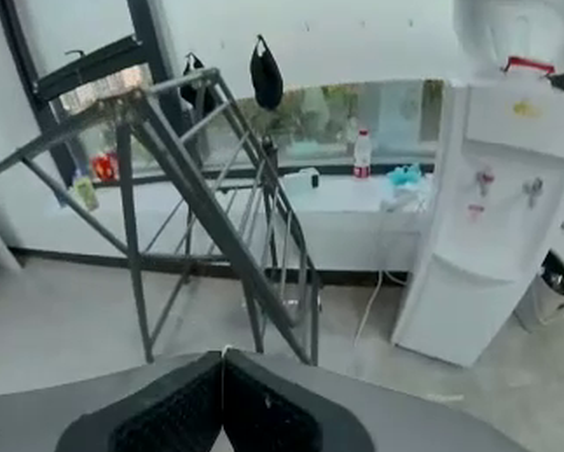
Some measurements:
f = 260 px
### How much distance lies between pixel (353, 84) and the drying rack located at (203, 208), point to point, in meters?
Roughly 0.922 m in a straight line.

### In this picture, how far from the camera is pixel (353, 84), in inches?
Estimated at 40.8 in.

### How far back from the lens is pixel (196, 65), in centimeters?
I'd estimate 100.6 cm.

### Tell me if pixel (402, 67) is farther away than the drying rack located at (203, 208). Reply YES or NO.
YES

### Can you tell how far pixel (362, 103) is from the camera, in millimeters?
1082 mm or so.

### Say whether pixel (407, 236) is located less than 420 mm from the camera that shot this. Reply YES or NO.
NO

